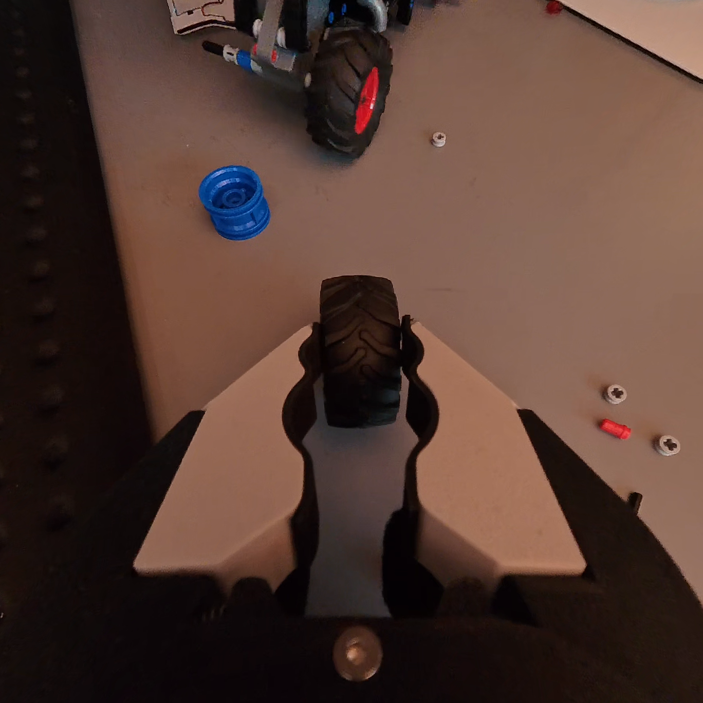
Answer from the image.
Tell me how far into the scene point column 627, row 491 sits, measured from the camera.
~6.1 inches
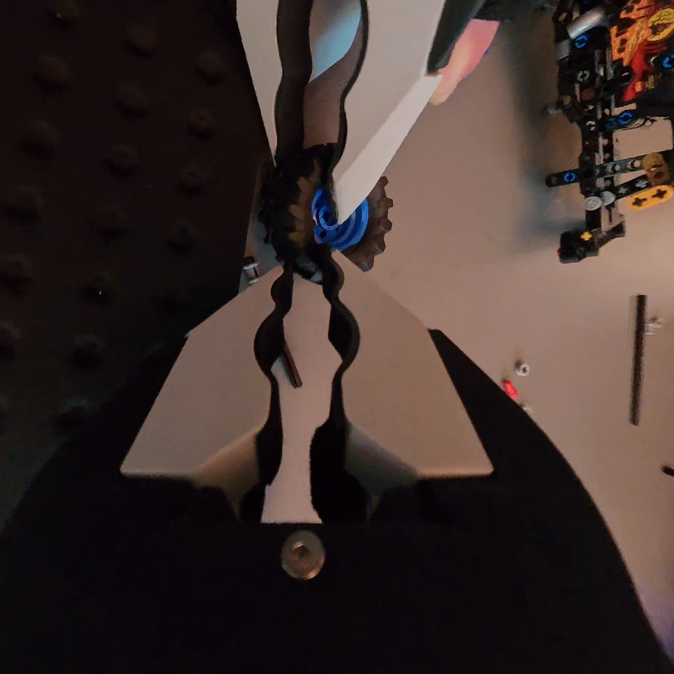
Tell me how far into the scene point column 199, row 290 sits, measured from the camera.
~5.2 inches
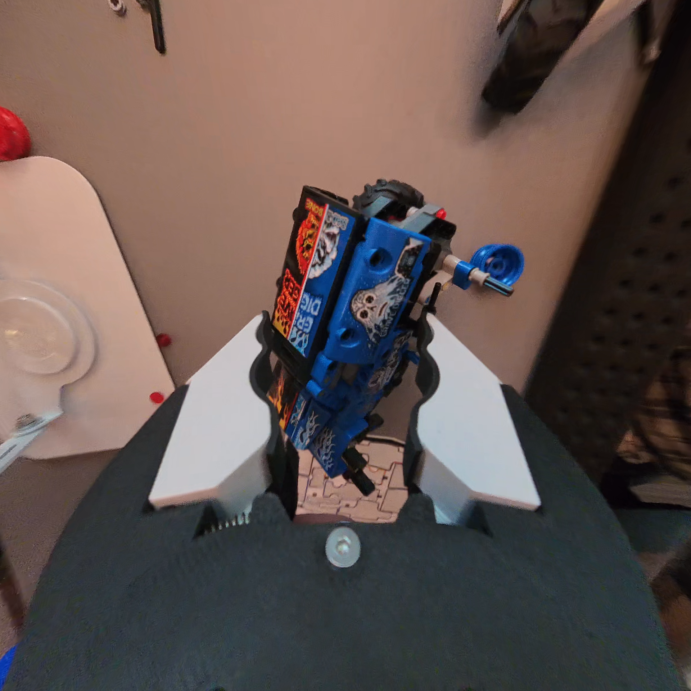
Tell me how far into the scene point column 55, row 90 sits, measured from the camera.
~7.1 inches
